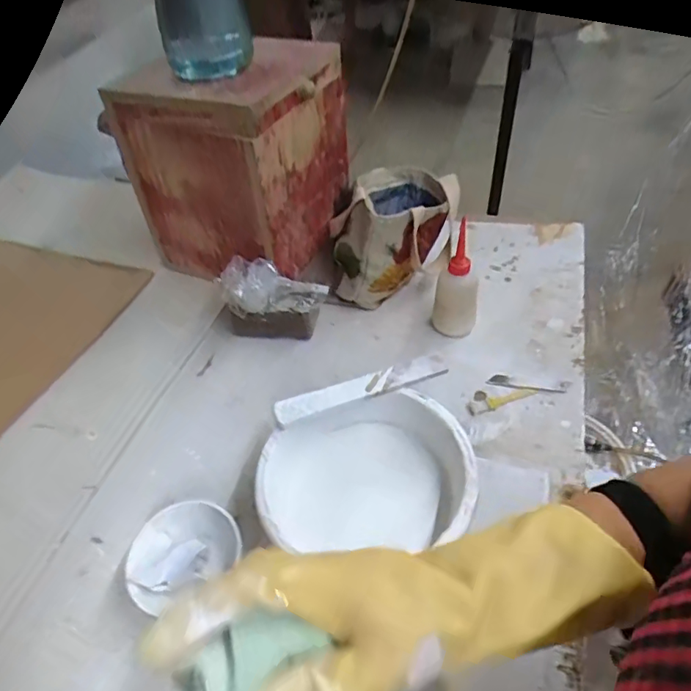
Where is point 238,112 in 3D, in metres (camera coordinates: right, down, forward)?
(-0.129, -0.281, 0.637)

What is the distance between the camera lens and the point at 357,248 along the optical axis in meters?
0.75

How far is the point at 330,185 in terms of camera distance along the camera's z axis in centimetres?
88.0

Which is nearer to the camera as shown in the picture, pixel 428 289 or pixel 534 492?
pixel 534 492

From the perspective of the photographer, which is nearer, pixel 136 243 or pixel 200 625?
pixel 200 625

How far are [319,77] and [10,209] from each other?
865 millimetres

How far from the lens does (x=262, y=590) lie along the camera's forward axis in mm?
252

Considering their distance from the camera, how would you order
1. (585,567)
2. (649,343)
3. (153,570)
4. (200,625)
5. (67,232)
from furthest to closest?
(649,343)
(67,232)
(153,570)
(585,567)
(200,625)

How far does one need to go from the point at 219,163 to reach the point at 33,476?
459 mm

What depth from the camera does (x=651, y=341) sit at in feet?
4.74

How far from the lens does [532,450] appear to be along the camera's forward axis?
0.63 metres

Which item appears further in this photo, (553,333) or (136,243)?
(136,243)

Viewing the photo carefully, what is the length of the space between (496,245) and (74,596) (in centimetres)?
77.7

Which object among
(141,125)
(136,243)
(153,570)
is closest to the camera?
(153,570)

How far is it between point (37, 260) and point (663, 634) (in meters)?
1.50

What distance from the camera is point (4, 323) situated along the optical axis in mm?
1368

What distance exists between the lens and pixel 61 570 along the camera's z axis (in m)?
0.58

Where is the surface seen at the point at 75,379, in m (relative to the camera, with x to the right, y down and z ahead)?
(-0.384, 0.048, 0.750)

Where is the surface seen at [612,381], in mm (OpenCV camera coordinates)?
(724, 97, 1435)

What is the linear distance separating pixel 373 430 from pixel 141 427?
325 millimetres

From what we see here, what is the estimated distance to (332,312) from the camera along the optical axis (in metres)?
0.82

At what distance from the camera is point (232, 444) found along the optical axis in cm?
67.8

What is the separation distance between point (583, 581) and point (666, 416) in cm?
129.8
